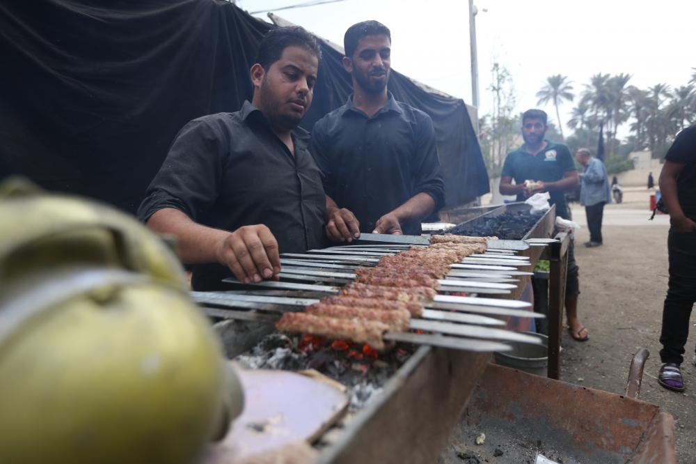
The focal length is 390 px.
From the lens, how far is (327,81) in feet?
19.0

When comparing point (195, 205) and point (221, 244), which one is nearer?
point (221, 244)

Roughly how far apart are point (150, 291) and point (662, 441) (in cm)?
269

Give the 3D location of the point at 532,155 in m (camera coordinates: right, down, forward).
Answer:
(3.34, -1.38, 7.00)

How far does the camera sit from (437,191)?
4148 mm

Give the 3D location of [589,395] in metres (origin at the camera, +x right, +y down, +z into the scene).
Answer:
(1.65, 1.12, 2.64)

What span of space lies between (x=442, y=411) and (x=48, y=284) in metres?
1.06

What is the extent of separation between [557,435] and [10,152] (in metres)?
4.41

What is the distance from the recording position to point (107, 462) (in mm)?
469

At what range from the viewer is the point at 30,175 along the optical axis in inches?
114

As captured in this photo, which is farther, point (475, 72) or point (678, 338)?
point (475, 72)

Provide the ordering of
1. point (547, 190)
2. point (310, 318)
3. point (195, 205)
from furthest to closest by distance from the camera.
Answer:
1. point (547, 190)
2. point (195, 205)
3. point (310, 318)

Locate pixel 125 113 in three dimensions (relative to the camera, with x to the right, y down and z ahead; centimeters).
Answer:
(-199, -106, 345)

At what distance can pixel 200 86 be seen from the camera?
4031mm

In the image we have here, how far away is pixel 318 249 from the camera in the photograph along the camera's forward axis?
113 inches

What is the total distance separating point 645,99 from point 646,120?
4131mm

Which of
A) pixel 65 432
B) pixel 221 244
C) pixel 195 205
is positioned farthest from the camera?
pixel 195 205

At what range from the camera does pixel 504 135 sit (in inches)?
728

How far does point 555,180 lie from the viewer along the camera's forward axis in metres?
6.84

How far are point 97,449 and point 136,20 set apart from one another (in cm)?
397

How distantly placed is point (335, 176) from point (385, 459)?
3.61m

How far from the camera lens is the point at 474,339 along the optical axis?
1.21 meters

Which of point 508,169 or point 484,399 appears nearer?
point 484,399
